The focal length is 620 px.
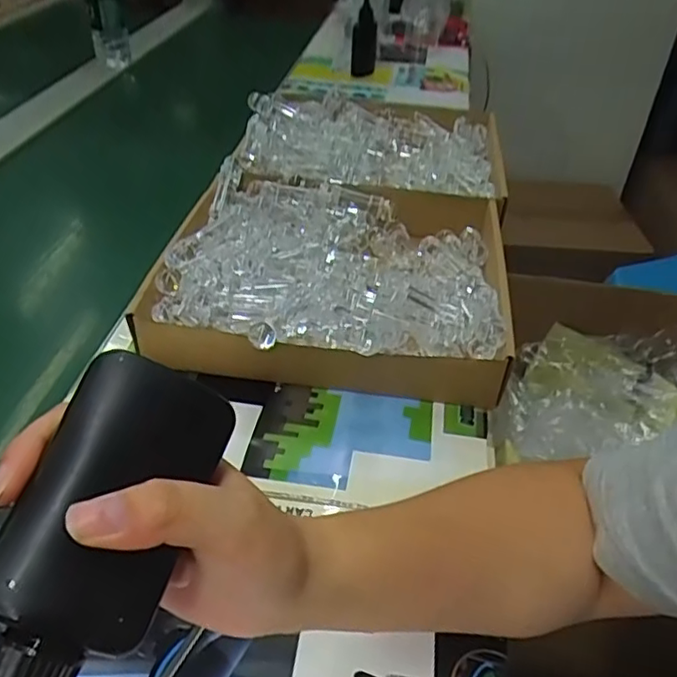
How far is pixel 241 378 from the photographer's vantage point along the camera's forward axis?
0.52m

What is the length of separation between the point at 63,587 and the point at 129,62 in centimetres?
122.6

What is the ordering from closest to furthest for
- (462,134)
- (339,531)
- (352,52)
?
1. (339,531)
2. (462,134)
3. (352,52)

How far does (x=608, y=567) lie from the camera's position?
1.096 feet

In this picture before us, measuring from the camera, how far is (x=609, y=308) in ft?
2.62

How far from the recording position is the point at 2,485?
0.19 meters

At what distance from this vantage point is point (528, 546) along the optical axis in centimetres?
32.5

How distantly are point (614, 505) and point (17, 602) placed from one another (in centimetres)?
29.2

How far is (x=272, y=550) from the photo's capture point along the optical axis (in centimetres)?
22.4

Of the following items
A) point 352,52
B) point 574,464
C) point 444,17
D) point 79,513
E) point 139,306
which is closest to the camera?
point 79,513

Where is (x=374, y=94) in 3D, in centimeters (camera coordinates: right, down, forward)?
(6.5, -44.5, 112.0)

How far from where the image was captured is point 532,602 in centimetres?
32.7

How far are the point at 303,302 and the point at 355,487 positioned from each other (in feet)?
0.51

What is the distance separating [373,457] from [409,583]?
0.543 feet

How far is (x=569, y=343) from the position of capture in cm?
83.7

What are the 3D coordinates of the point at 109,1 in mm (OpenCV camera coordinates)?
(-418, -614, 1121)

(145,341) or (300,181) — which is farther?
(300,181)

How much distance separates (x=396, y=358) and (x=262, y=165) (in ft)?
1.16

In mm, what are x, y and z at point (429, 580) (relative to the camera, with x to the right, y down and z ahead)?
(43, 115, 292)

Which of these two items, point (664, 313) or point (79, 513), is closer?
point (79, 513)

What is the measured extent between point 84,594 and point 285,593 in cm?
8.0

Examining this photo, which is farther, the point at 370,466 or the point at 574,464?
the point at 370,466

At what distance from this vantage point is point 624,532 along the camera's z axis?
1.072 ft
